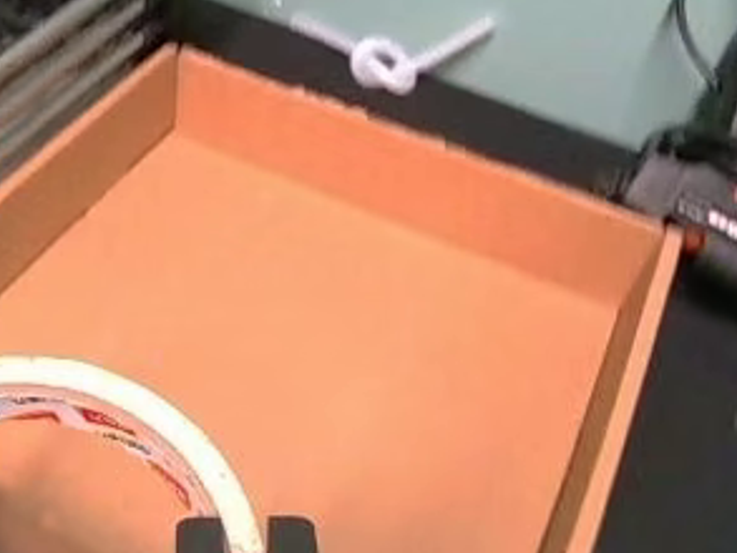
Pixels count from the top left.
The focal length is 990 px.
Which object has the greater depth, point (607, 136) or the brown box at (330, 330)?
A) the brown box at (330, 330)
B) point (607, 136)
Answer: B
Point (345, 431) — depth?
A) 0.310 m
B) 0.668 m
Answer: A
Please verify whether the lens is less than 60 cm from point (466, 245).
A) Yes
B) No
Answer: A
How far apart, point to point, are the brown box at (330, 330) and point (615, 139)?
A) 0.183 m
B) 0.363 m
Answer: A
